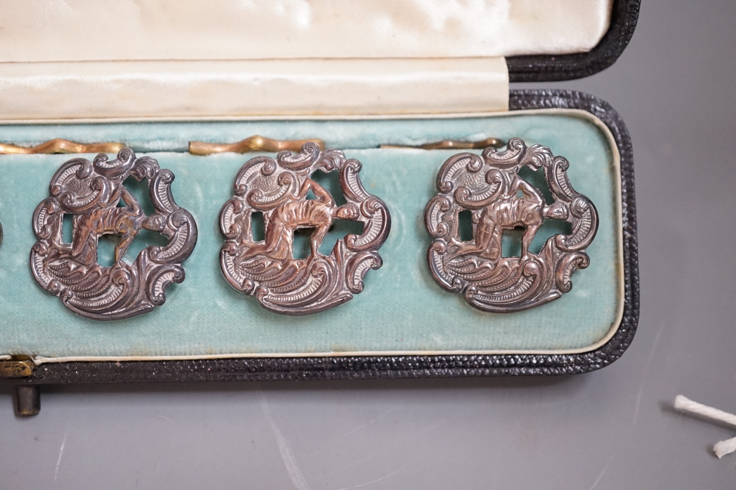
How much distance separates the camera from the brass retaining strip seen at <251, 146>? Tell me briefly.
Maybe 13.2 cm.
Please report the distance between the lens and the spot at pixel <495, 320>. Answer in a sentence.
It's about 13.1 cm away.
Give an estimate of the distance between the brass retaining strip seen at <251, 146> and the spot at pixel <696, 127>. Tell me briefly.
Around 7.5 cm.
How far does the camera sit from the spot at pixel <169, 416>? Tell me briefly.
About 13.8 cm.
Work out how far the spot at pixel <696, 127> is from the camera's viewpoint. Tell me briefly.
Roughly 14.4 cm.
